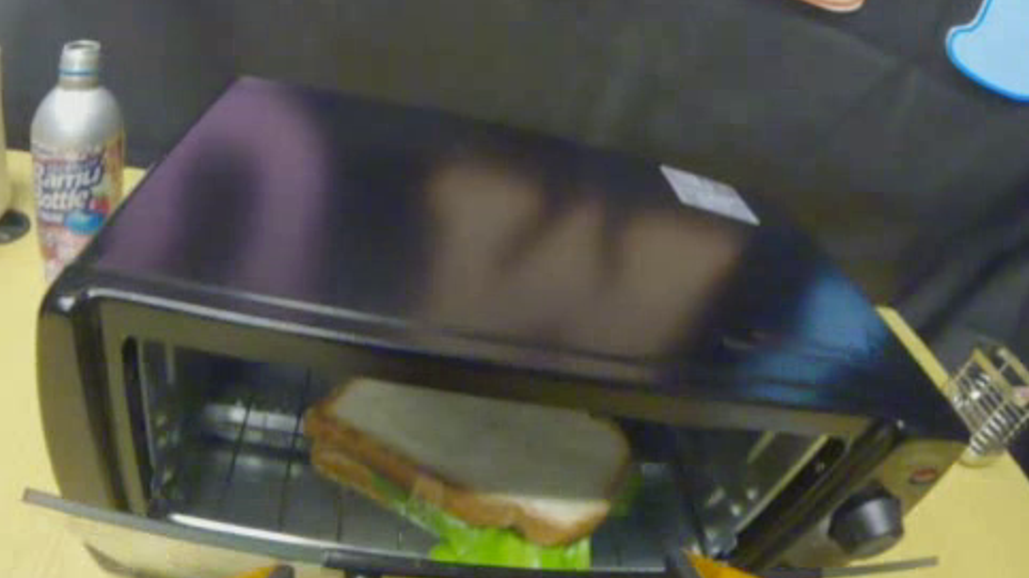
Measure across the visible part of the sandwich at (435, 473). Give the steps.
Physical size: about 12.1 cm
Opposite edges: (313, 455), (617, 500)
Apparent size = sqrt((617 - 313)^2 + (500 - 455)^2) = 307 px
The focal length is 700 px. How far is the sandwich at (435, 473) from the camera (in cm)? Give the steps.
Depth = focal length * physical size / apparent size = 700 * 12.1 / 307 = 27.6 cm
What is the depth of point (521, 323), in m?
0.199
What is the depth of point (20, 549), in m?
0.251
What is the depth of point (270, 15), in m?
0.561
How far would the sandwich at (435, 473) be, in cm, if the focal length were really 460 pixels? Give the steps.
Depth = focal length * physical size / apparent size = 460 * 12.1 / 307 = 18.1 cm
